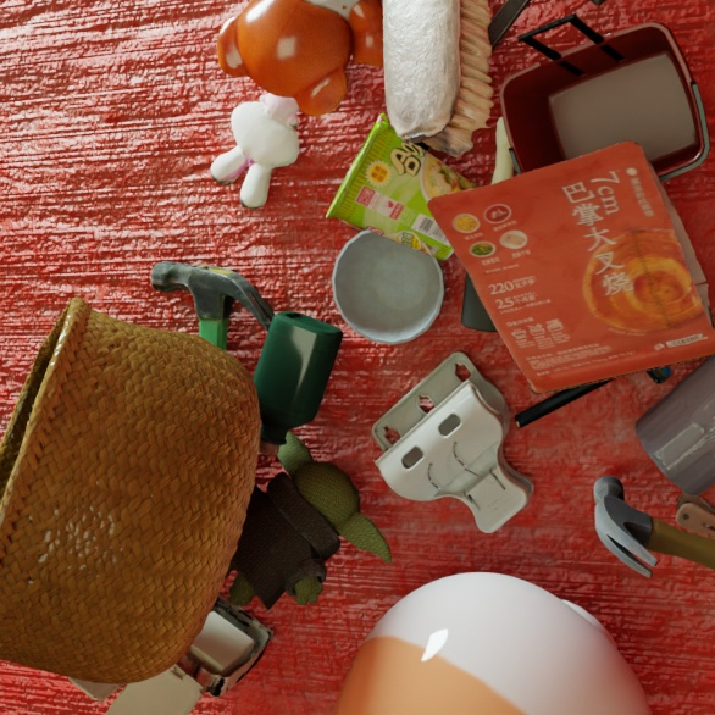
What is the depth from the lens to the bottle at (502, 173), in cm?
96.9
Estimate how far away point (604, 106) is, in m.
0.79
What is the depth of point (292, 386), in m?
1.01
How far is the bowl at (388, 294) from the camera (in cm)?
101.3
